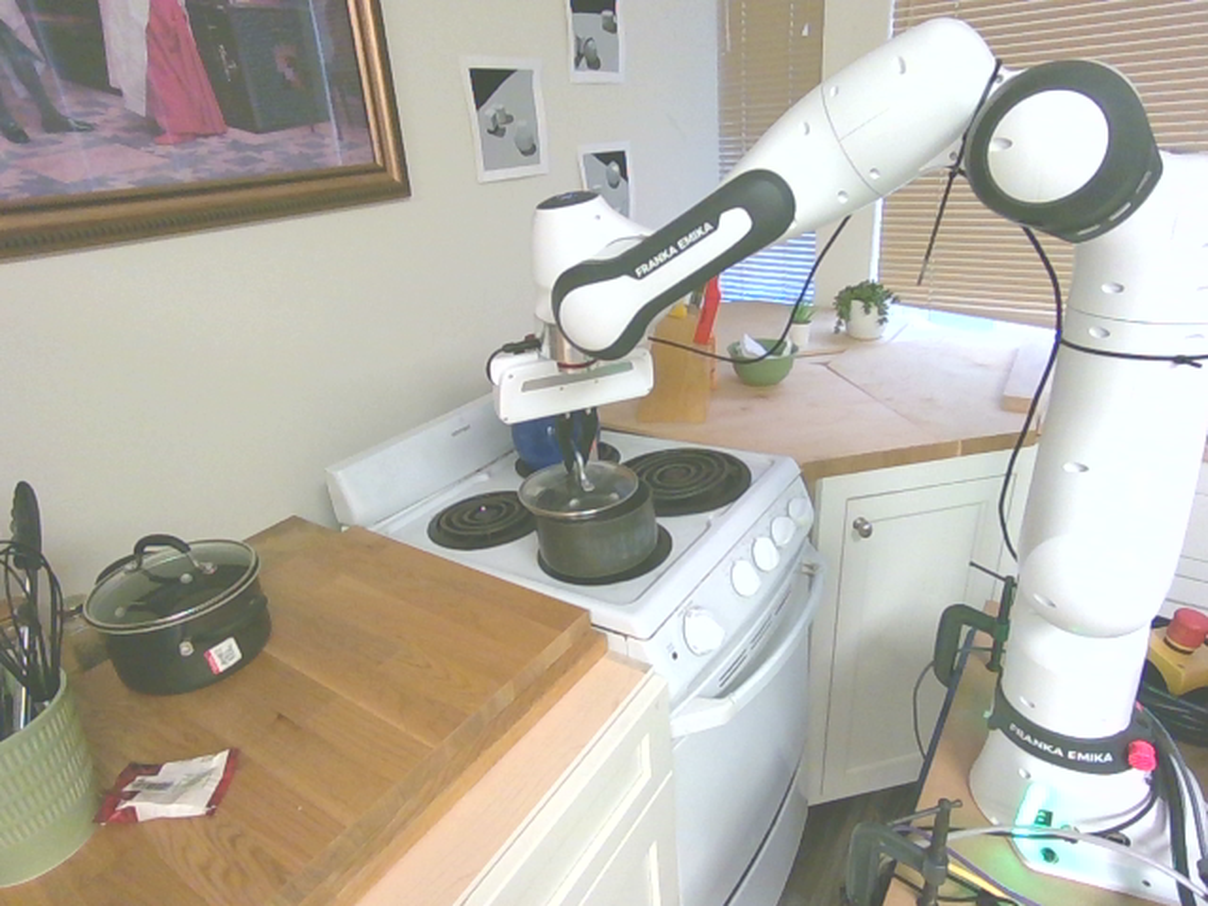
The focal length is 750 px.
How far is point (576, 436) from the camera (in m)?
0.963
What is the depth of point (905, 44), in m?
0.567
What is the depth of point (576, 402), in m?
0.913
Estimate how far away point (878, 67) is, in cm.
57.5
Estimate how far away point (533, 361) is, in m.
0.867
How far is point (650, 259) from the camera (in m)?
0.665
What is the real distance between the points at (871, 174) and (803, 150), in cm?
5.8
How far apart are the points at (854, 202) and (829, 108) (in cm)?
7.8
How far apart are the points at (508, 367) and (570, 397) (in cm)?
9.0
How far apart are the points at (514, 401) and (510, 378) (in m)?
0.031
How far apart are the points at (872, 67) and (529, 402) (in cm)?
49.1
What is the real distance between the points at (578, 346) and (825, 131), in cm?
28.4
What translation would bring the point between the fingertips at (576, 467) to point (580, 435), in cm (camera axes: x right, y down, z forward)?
0.6, -4.1, -3.8
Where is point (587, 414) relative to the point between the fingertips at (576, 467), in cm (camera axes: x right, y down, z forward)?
1.6, -6.7, -5.1
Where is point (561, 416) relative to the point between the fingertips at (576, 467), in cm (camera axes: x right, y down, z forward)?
-1.6, -6.4, -6.3
